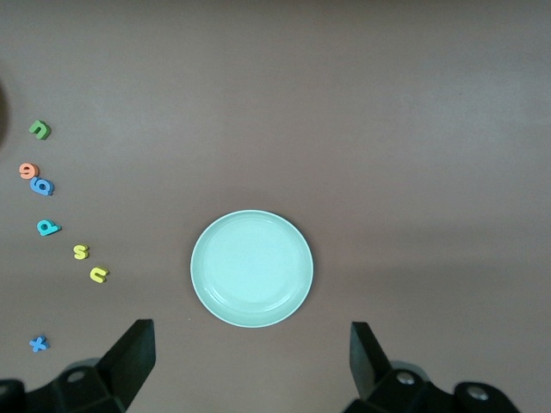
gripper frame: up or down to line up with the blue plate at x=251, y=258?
down
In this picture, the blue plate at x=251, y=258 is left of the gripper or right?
left
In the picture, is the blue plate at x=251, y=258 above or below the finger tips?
above
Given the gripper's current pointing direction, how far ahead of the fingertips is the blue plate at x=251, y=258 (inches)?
15.3
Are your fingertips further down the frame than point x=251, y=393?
no
